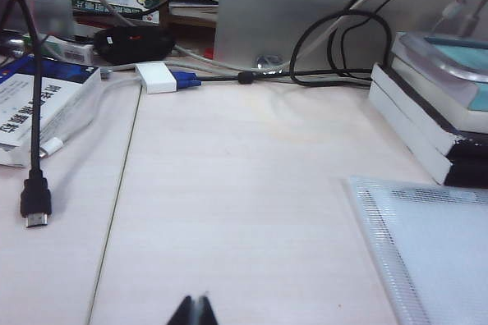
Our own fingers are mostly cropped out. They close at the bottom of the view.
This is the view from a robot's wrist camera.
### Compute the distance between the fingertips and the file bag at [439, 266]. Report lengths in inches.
10.4 inches.

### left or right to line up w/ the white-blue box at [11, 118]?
Left.

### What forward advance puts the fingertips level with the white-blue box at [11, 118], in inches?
9.7 inches.

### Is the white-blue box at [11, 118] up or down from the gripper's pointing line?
Down.

